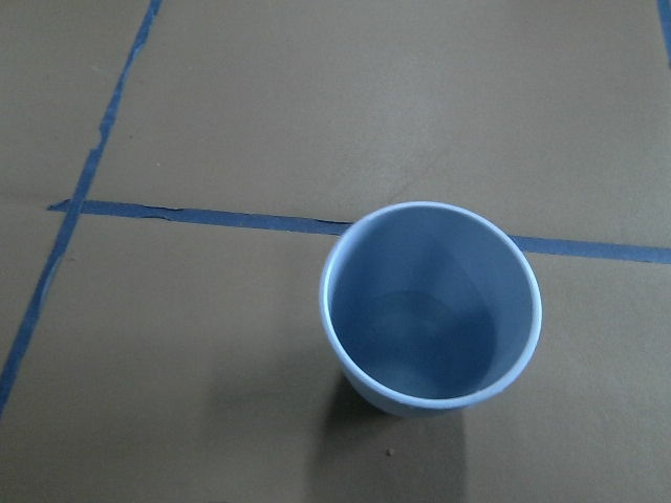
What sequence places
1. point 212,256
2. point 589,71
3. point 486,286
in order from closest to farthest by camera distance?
1. point 486,286
2. point 212,256
3. point 589,71

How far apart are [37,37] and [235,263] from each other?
0.266 m

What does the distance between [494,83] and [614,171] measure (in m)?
0.101

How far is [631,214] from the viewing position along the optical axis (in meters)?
0.299

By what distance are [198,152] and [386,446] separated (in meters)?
0.222

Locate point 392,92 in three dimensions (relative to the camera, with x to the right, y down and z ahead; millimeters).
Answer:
(40, -112, 346)

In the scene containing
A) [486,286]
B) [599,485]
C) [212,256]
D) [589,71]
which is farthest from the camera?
[589,71]

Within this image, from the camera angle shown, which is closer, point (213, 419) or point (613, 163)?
point (213, 419)

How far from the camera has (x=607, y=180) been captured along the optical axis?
0.309 m

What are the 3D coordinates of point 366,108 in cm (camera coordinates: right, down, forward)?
(2.1, -10.0, 34.1)

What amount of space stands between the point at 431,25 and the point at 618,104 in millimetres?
146

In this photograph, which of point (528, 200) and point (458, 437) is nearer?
point (458, 437)

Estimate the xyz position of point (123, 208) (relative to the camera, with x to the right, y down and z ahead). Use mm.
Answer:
(-139, -27, 316)

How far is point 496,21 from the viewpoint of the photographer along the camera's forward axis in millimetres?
369

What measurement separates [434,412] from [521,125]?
0.775 ft

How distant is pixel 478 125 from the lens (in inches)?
13.03

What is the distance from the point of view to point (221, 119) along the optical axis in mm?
342

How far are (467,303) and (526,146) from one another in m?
0.148

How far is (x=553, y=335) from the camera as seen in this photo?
10.63 inches

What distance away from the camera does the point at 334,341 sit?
0.167 metres

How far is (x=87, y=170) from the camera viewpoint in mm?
330

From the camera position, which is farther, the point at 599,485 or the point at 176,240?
the point at 176,240

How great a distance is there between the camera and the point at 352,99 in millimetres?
345
